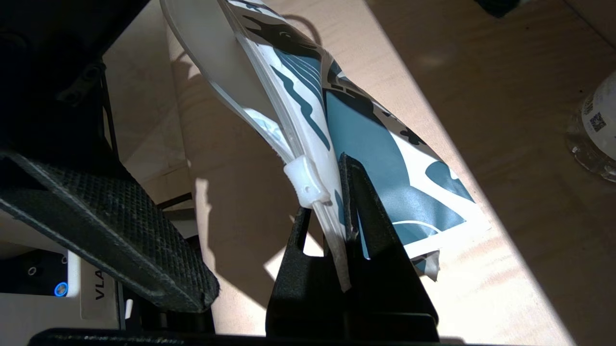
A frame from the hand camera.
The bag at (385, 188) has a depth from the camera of 11.6cm.
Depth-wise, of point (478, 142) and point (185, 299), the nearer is point (185, 299).
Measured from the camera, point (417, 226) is 10.9cm away.
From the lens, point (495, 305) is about 18.5cm away.
